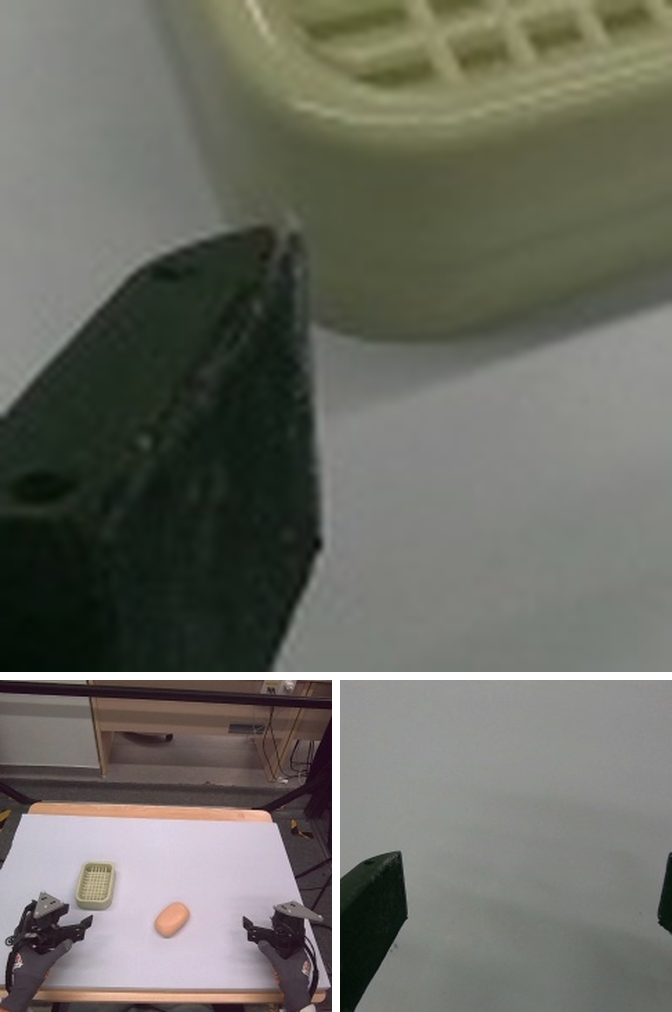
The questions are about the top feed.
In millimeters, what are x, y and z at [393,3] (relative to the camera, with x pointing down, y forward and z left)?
(-38, 170, -7)

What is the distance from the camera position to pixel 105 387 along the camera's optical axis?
0.273 feet

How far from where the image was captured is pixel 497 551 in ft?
0.495

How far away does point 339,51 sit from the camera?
16.5 centimetres

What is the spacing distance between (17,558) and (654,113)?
92 mm

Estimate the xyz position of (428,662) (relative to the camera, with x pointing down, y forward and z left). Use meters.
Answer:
(0.031, 0.146, -0.009)

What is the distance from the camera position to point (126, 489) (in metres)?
0.074

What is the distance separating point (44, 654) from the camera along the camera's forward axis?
0.073 m

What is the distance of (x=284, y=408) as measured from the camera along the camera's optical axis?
3.78 inches

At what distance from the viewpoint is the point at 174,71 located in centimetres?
18.5

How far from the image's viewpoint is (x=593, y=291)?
165mm

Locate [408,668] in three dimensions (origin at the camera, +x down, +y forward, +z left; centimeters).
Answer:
(3.2, 14.6, -0.7)

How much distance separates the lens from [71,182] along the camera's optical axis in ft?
0.584
